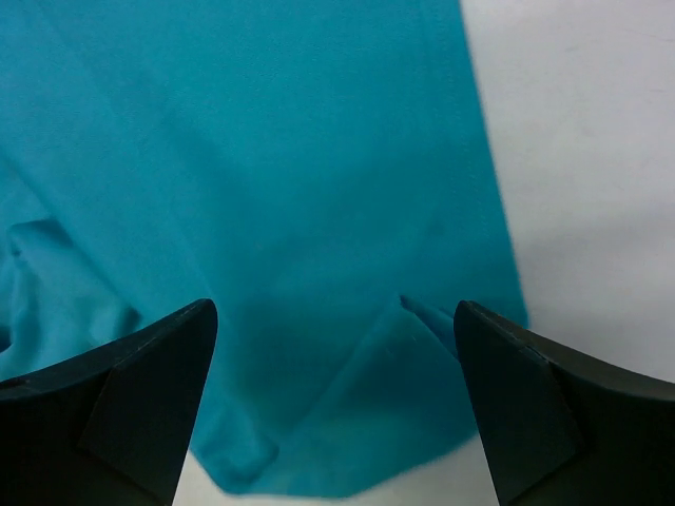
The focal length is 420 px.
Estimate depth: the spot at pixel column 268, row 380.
About 18.4 cm
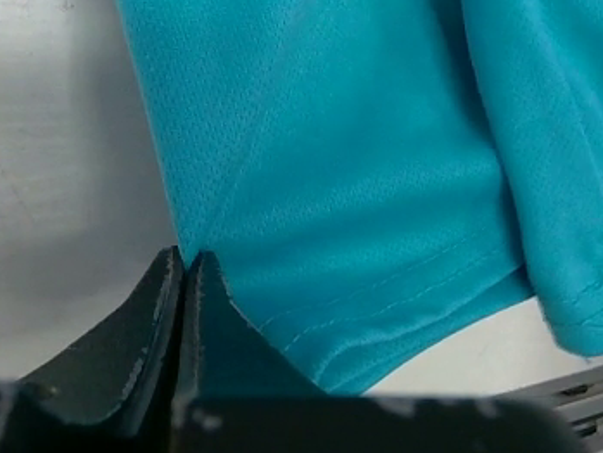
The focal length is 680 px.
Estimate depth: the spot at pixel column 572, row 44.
About 22.0 cm
